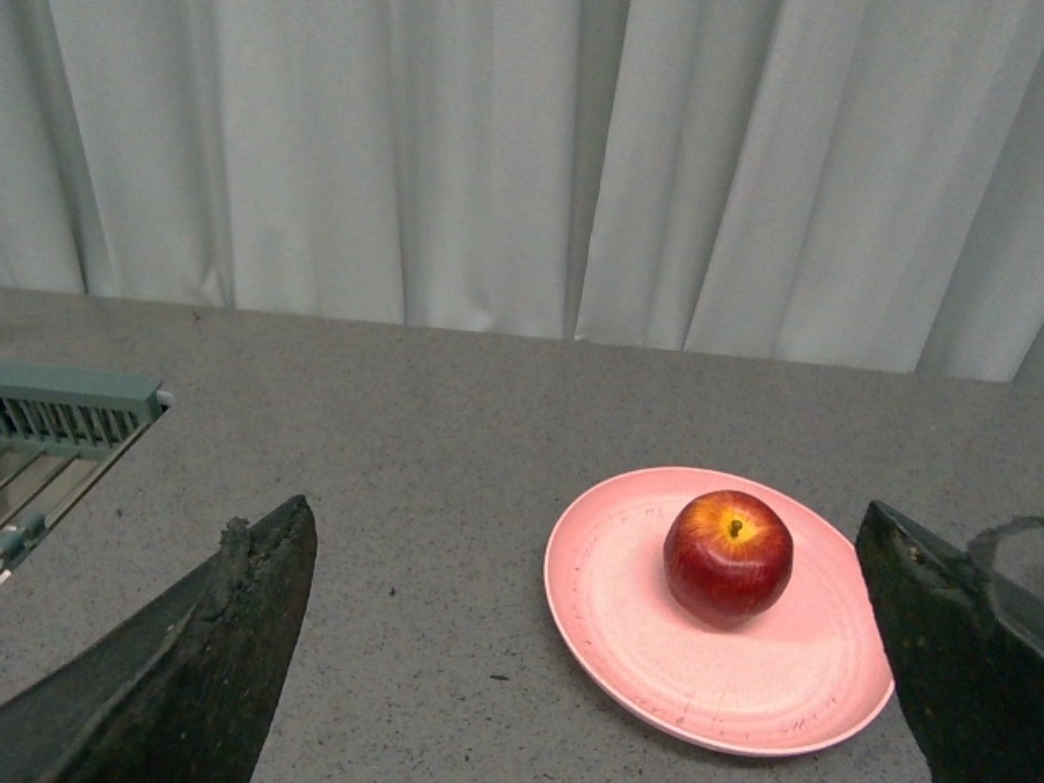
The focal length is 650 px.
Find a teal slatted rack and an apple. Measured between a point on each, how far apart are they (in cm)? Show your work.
Teal slatted rack: at (66, 424), depth: about 65.0 cm
Apple: at (729, 557), depth: about 38.8 cm
Difference in the image plane: about 58.7 cm
Depth difference = 65.0 - 38.8 = 26.2 cm
Total distance = sqrt(difference in the image plane^2 + depth difference^2) = sqrt(58.7^2 + 26.2^2) = 64.3 cm
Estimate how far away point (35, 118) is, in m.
0.684
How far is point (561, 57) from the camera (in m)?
0.593
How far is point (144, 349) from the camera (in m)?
0.689
